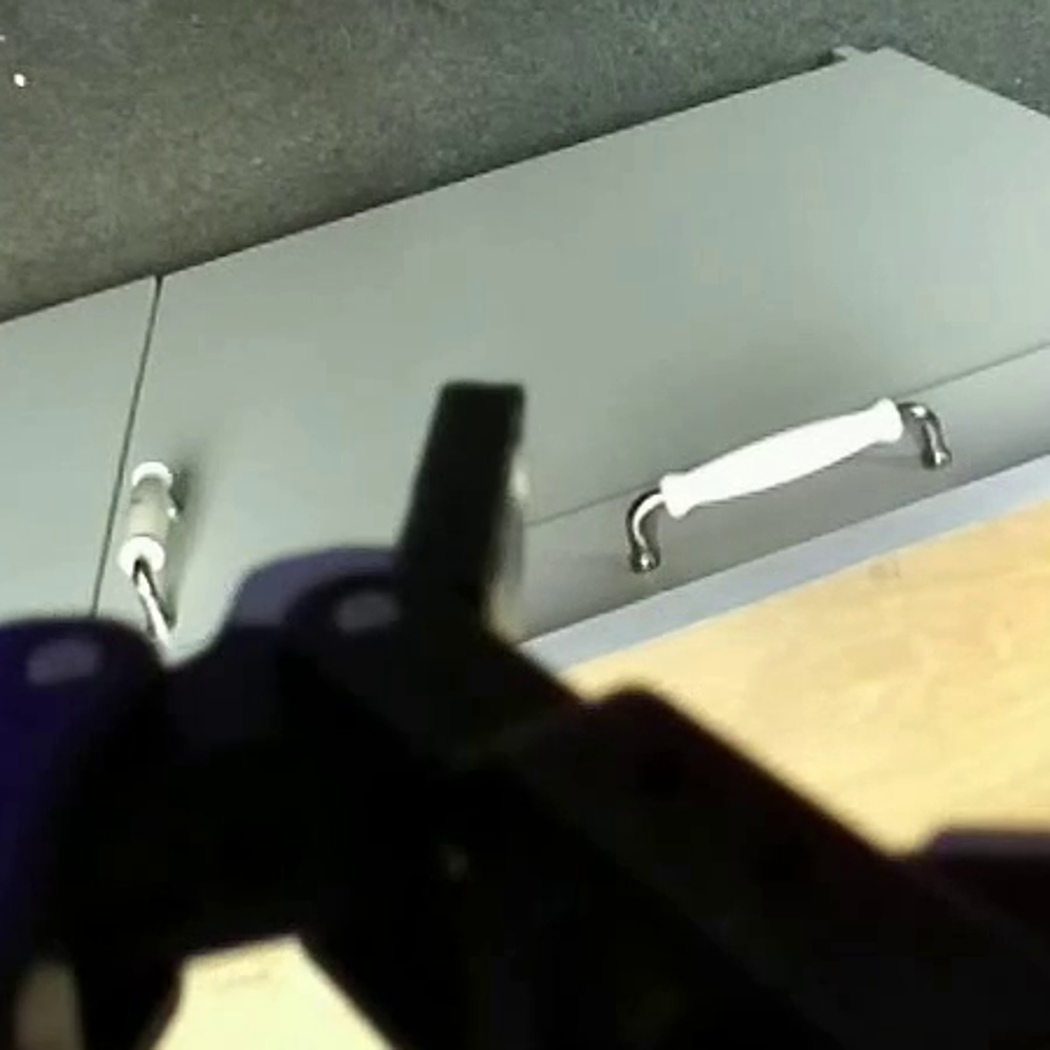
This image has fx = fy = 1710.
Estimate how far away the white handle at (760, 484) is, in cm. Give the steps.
True size ≈ 14.5 cm
Edge pixels: (625, 533), (939, 421)
Size in pixels = sqrt((939 - 625)^2 + (533 - 421)^2) = 333 px
Distance = focal length * true size / size in pixels = 1710 * 14.5 / 333 = 74.5 cm
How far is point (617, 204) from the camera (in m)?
1.241
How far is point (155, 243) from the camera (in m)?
1.435
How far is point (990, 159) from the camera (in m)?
1.101
